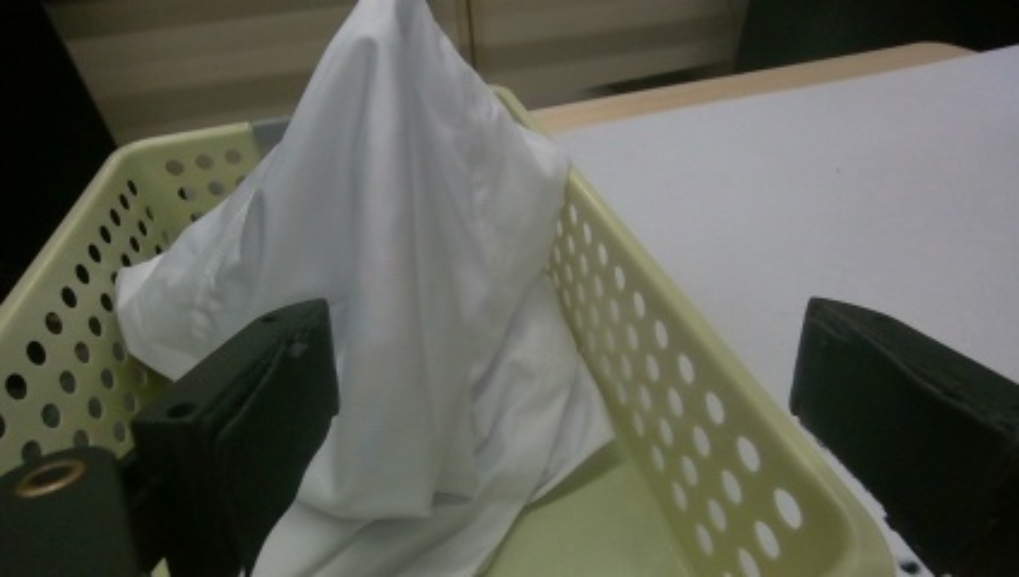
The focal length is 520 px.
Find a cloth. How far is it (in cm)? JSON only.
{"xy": [409, 299], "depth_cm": 15.2}
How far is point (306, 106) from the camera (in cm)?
14.8
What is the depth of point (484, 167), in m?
0.192
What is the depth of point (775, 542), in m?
0.126
